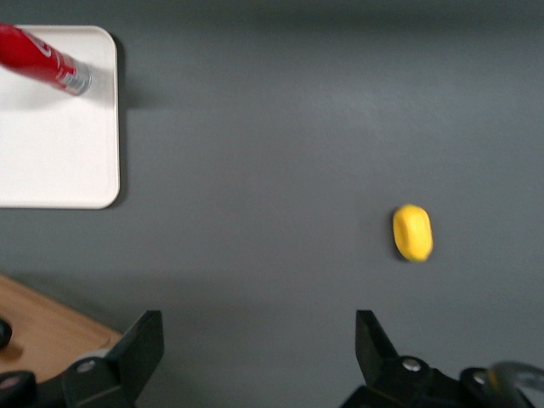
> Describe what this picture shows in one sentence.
A gripper's two black jaws reach over a plain grey surface holding a small yellow object, a white tray with a red cylindrical item on it, and part of a wooden object.
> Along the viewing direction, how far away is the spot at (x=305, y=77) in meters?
0.489 meters
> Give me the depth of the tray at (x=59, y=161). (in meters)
0.500 meters
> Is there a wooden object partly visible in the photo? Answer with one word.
Yes
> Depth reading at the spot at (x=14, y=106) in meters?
0.496 meters
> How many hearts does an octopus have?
Three hearts
